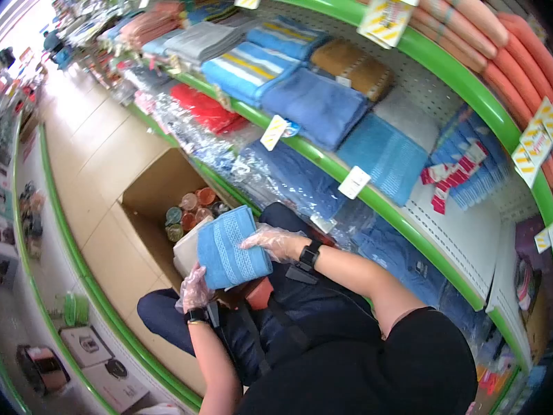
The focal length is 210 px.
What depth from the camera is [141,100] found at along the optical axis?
3.463 feet

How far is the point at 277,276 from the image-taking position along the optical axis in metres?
0.60

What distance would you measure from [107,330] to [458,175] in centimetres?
154.5

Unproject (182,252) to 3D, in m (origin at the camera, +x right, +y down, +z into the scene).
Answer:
(-0.335, 0.160, 0.698)

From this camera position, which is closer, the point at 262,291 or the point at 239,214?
the point at 239,214

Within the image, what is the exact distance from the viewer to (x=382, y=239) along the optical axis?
24.60 inches

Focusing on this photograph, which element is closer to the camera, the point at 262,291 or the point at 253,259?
the point at 253,259

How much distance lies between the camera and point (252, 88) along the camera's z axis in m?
0.40

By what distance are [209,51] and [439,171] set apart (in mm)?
658

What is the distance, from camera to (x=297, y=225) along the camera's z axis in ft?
2.21

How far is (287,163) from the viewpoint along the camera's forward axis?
66.8cm

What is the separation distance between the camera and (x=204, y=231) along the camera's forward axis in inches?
20.34

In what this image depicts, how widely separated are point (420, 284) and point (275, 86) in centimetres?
72.3

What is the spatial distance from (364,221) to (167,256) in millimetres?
823

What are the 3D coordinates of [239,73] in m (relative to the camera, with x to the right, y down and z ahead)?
(-0.079, -0.296, 0.403)

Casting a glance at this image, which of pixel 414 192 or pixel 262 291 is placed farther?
pixel 262 291

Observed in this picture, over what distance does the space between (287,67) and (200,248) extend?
49.5cm

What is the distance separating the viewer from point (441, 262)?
15.23 inches

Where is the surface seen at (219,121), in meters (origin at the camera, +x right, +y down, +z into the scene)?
(-0.206, -0.314, 0.719)

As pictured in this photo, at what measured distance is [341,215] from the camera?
0.65 meters

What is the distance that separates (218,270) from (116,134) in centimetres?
155.0
